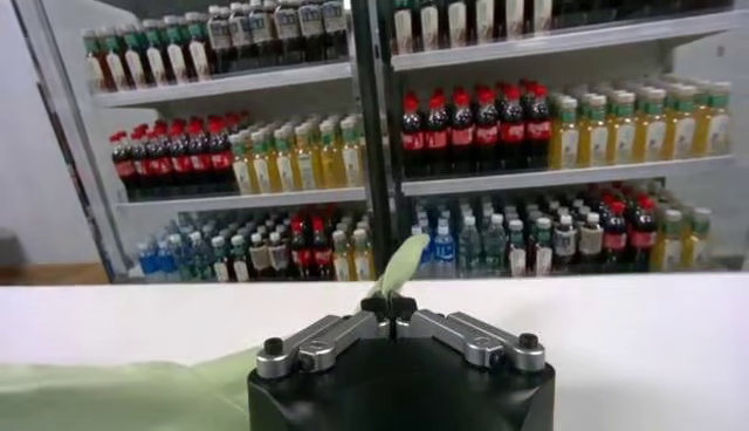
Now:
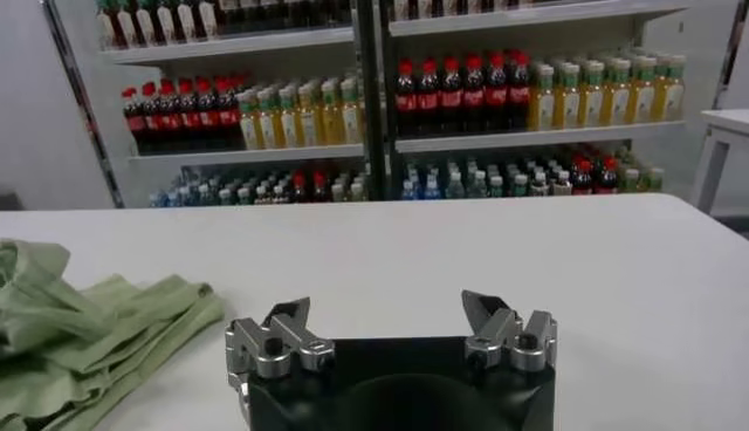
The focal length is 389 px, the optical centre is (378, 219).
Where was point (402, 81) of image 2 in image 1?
[407, 118]
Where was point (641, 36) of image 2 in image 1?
[671, 63]
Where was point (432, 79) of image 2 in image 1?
[440, 115]
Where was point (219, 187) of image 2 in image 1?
[213, 234]
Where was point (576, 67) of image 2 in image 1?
[602, 98]
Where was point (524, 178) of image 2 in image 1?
[548, 221]
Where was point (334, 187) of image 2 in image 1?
[335, 234]
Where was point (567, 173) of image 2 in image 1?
[596, 216]
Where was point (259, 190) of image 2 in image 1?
[254, 237]
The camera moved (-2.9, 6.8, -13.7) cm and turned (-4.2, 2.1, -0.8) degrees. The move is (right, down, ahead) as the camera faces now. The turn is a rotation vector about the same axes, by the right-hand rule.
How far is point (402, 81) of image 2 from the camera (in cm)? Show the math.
Match in image 1: (407, 118)
Lens distortion: small
Without the rotation = (407, 118) rotated by (4.2, -2.1, 0.8) degrees = (395, 87)
Disparity in x = 395 - 402 = -7 px, too small to triangulate
Depth ~ 126.5 cm
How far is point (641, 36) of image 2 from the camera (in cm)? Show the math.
Match in image 1: (671, 63)
Lens distortion: small
Without the rotation = (671, 63) rotated by (4.2, -2.1, 0.8) degrees = (660, 38)
Disparity in x = 660 - 641 = 19 px
Pixels from centre = 660 - 378 = 282 px
Depth = (focal length * move right - pixels from centre * move ahead) / disparity = (389 * (-2.9) - 282 * (-13.7)) / 19 = (-1128.1 - (-3863.4)) / 19 = 2735.3 / 19 = 144.0 cm
